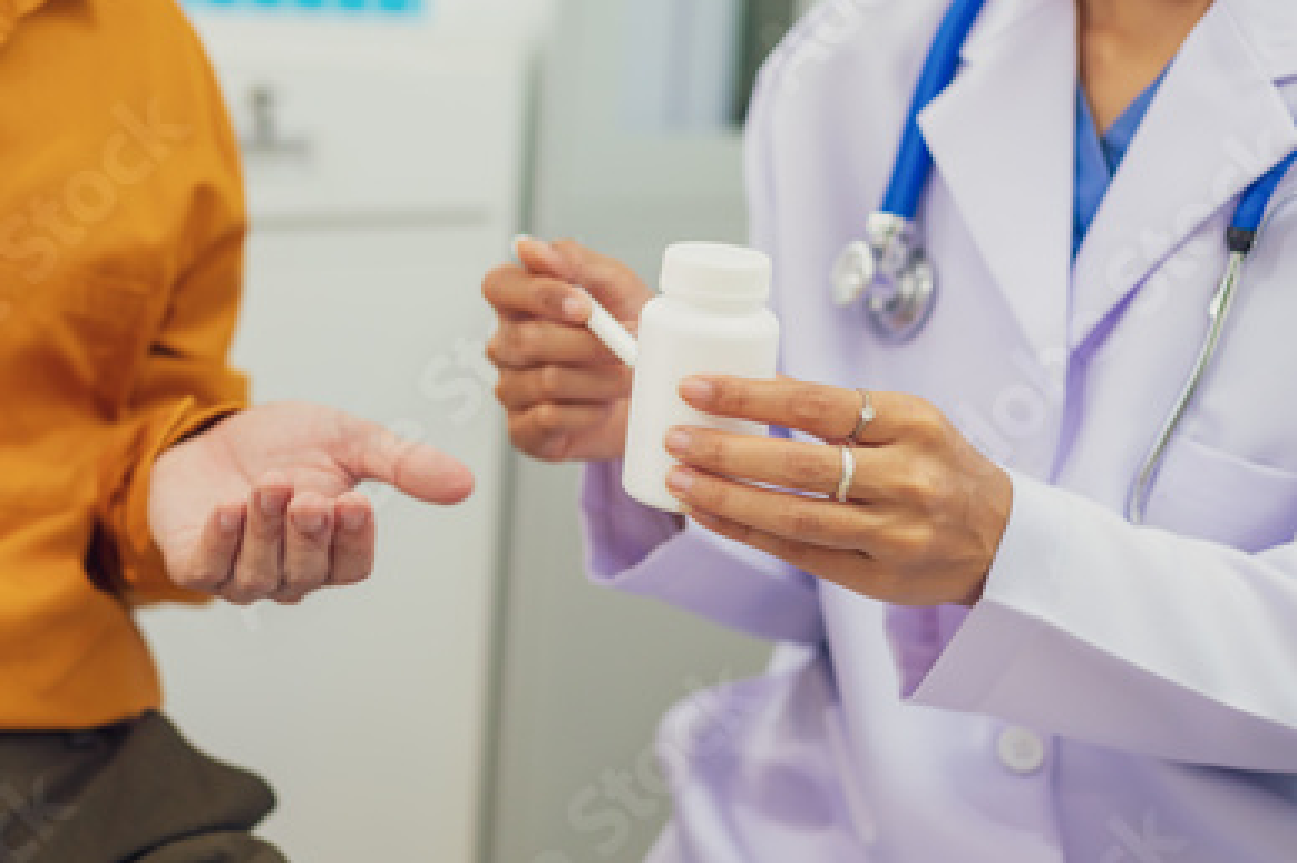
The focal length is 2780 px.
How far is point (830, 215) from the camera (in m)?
1.33
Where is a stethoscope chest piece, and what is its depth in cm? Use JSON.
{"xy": [887, 279], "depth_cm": 127.5}
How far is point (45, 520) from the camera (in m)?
1.27
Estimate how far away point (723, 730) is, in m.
1.38
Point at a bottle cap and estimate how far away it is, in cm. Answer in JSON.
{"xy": [717, 272], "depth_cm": 107.3}
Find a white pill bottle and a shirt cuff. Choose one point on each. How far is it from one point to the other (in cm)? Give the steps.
White pill bottle: pixel (696, 346), depth ≈ 108.0 cm
Shirt cuff: pixel (138, 493), depth ≈ 127.4 cm
Gap across the image ≈ 24.7 cm
Depth gap = 127.4 - 108.0 = 19.4 cm
Total distance = √(gap across the image² + depth gap²) = √(24.7² + 19.4²) = 31.4 cm
